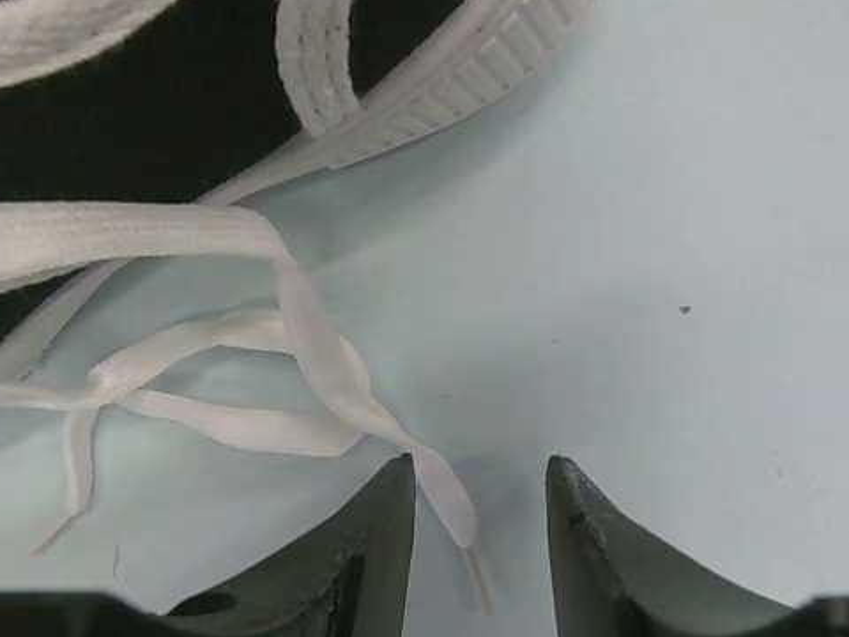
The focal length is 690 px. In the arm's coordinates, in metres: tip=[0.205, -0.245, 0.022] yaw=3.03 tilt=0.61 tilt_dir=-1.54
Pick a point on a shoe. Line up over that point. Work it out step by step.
Shoe: at (94, 98)
Going straight down, the gripper lands at: (484, 455)
Gap right in the image ≈ -0.036 m
Gap up in the image ≈ 0.068 m
Image right, in the arm's axes = (cos(yaw), sin(yaw)) = (cos(3.03), sin(3.03)) = (-0.994, 0.111)
Image up, in the arm's axes = (-sin(yaw), cos(yaw)) = (-0.111, -0.994)
Move = gap right * image right + gap up * image up = -0.036 * (-0.994, 0.111) + 0.068 * (-0.111, -0.994) = (0.028, -0.072) m
Goal = tip + move = (0.205, -0.245) + (0.028, -0.072) = (0.233, -0.317) m
Distance to move = sqrt(0.028^2 + (-0.072)^2) = 0.077 m
Lined up before moving (within 0.02 m)? 0.077 >= 0.02, so no
